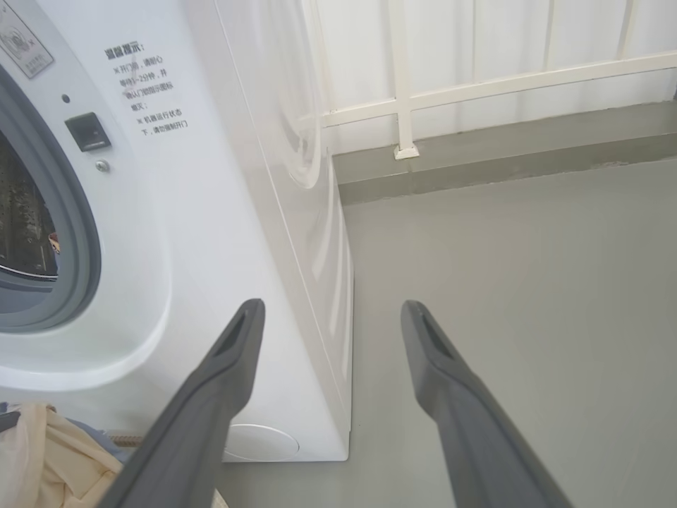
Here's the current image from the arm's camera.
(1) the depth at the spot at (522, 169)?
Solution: Maybe 1004 millimetres.
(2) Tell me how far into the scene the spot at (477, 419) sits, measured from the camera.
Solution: 66 millimetres, roughly.
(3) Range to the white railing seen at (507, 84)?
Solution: It's roughly 1004 millimetres from the lens.
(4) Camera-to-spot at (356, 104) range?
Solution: Approximately 1065 millimetres.
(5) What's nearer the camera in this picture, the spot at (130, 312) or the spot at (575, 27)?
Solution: The spot at (130, 312) is the nearer one.
